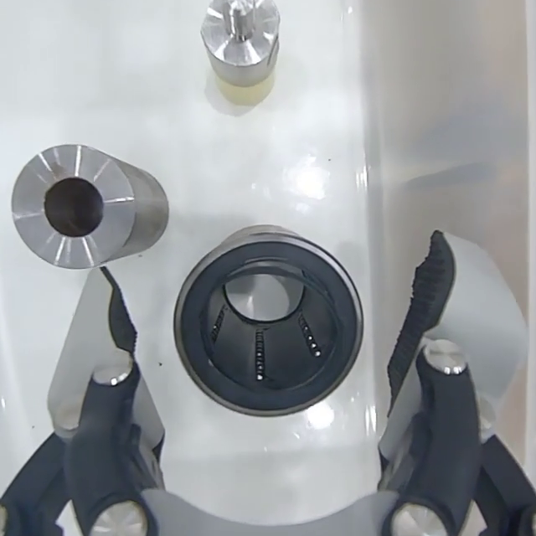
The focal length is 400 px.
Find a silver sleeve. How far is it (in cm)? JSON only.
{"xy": [88, 220], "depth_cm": 12.7}
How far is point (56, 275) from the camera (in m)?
0.17
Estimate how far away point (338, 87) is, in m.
0.17
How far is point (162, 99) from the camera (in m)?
0.17
